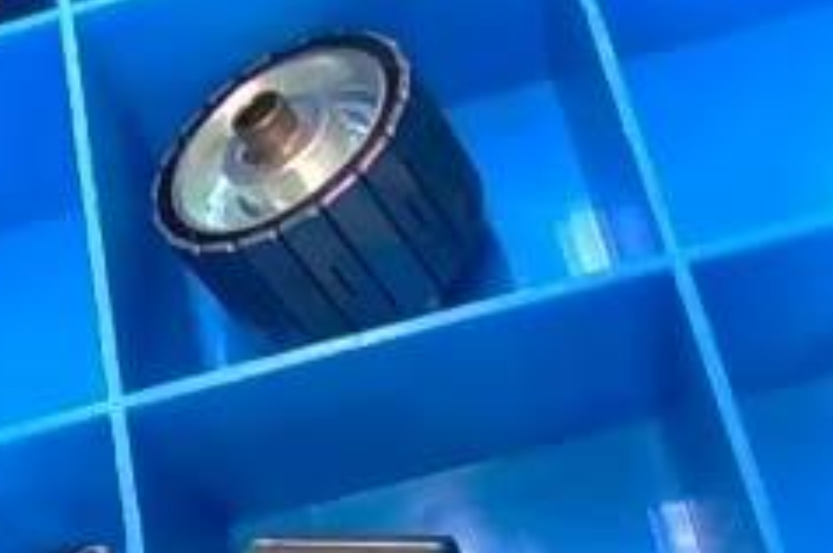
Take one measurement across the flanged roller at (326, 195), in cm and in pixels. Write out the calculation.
Actual span: about 3.2 cm
Endpoints: (197, 276), (447, 121)
Apparent span = sqrt((447 - 197)^2 + (276 - 121)^2) = 294 px
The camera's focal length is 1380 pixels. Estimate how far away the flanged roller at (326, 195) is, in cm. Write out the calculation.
Depth = focal length * actual span / apparent span = 1380 * 3.2 / 294 = 15.0 cm
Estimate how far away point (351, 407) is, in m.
0.143
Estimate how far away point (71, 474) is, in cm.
14.4
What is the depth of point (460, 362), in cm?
13.9
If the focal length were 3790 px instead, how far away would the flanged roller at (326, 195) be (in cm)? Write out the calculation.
Depth = focal length * actual span / apparent span = 3790 * 3.2 / 294 = 41.3 cm
